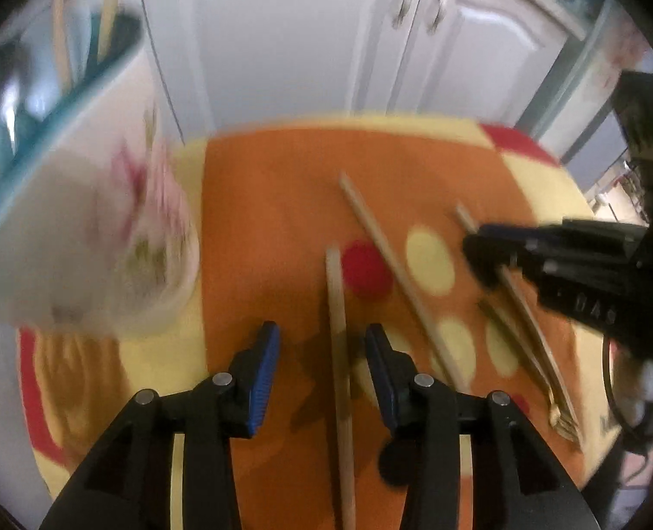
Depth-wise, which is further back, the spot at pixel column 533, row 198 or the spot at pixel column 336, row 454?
The spot at pixel column 533, row 198.

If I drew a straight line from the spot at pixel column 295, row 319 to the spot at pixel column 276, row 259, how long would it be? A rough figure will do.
3 cm.

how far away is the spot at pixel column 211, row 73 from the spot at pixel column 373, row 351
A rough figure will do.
49 cm.

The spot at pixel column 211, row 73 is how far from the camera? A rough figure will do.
34 cm.

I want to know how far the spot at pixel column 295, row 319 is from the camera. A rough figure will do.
13 cm.

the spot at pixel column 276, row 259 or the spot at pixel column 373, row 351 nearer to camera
The spot at pixel column 373, row 351.

